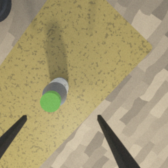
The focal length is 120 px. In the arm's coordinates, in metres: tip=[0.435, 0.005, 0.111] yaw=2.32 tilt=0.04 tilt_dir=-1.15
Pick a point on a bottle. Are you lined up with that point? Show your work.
Bottle: pixel (54, 94)
Going straight down, the gripper lands at: (67, 92)
Offset right in the picture ≈ -0.013 m
Offset up in the picture ≈ 0.029 m
Picture right, in the arm's axes = (cos(yaw), sin(yaw)) = (cos(2.32), sin(2.32)) = (-0.681, 0.732)
Picture up, in the arm's axes = (-sin(yaw), cos(yaw)) = (-0.732, -0.681)
Move = offset right × picture right + offset up × picture up = -0.013 × (-0.681, 0.732) + 0.029 × (-0.732, -0.681) = (-0.012, -0.029) m
Target = tip + move = (0.435, 0.005) + (-0.012, -0.029) = (0.423, -0.024) m
Distance to move = √((-0.012)² + (-0.029)²) = 0.031 m
Lined up (within 0.02 m)? 0.031 ≥ 0.02, so no
